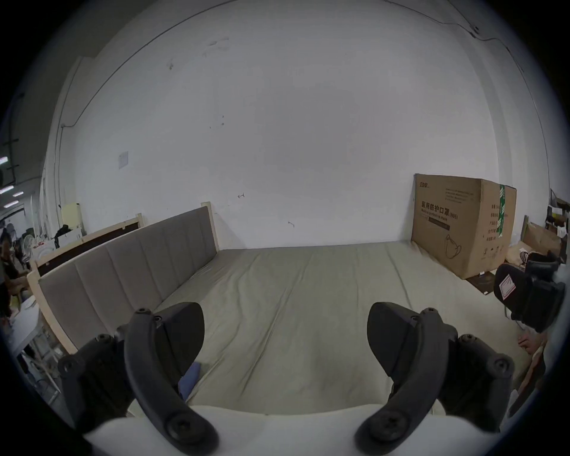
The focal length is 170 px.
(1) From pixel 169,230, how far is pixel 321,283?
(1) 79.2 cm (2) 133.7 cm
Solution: 1
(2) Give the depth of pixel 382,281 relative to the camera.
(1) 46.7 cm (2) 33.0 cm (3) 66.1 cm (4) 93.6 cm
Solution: 3
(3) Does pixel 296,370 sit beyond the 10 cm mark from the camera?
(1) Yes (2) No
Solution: 1
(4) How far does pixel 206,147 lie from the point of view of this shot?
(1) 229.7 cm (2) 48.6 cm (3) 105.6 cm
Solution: 3
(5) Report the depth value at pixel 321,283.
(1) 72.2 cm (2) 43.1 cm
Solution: 1
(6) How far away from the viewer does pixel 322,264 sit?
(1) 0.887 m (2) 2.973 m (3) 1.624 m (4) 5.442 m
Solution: 1
